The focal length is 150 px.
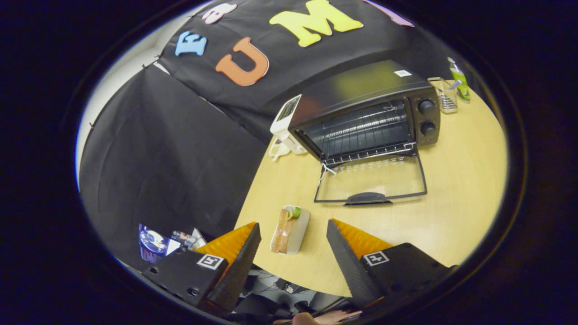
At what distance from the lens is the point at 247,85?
68.4 cm

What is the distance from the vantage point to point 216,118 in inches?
33.82

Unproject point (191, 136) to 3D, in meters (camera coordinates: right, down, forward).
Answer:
(-0.660, -0.239, 0.775)

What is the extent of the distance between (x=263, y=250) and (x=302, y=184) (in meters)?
0.288

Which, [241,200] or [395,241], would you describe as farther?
[241,200]

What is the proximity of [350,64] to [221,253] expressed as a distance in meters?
0.767

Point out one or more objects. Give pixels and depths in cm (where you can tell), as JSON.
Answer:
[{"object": "small white tray", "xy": [299, 234], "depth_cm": 33.7}, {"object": "wire rack", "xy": [365, 135]}, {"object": "wooden table", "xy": [460, 189]}, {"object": "wire holder", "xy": [447, 97]}, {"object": "green bottle", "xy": [460, 76]}, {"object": "white appliance", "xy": [285, 122]}]

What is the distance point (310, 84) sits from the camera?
0.610m

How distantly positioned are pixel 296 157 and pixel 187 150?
0.723 m

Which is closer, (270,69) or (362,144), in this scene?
(362,144)

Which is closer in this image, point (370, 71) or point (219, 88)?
point (370, 71)

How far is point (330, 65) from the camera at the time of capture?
496 mm

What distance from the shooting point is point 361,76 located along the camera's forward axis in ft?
0.930

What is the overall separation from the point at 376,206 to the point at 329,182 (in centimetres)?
16.3

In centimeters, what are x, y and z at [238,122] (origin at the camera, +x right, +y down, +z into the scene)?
(-38.9, -37.5, 96.3)

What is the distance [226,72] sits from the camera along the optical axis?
24.23 inches

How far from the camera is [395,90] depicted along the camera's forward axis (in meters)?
0.182

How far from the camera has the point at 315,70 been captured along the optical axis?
1.762 feet
